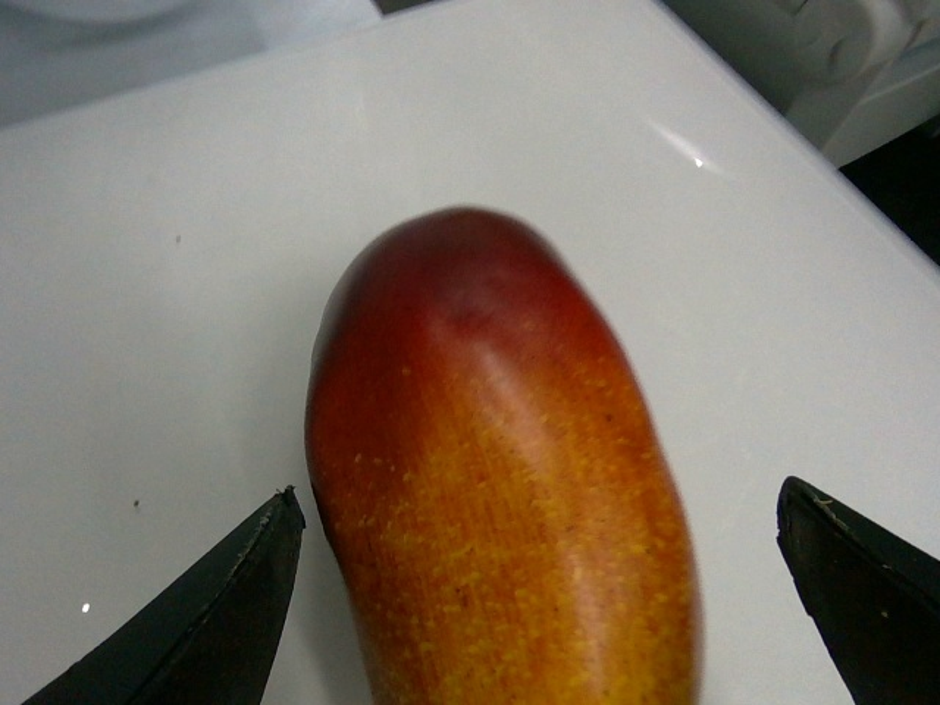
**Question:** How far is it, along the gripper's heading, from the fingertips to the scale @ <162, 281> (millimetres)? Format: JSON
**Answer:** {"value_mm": 82}

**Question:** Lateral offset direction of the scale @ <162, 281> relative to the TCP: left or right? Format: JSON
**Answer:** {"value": "left"}

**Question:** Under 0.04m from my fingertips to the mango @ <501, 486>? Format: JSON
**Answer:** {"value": true}

